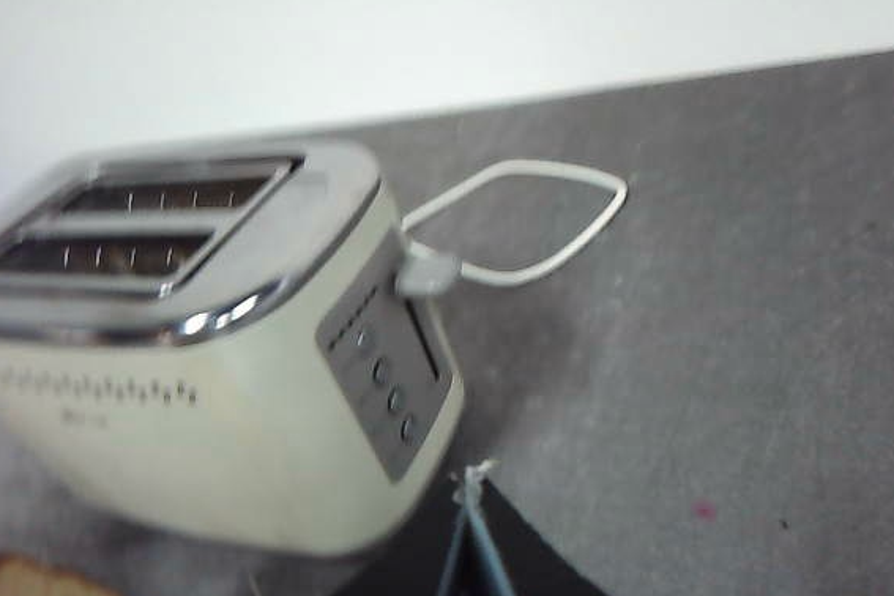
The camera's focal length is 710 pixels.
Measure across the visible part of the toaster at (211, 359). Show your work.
True span ≈ 21.6 cm
Opposite edges: (211, 145), (211, 536)
Apparent span = 536 - 145 = 391 px
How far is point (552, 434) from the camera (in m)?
0.423
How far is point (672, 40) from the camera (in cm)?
70.7
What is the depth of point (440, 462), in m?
0.401
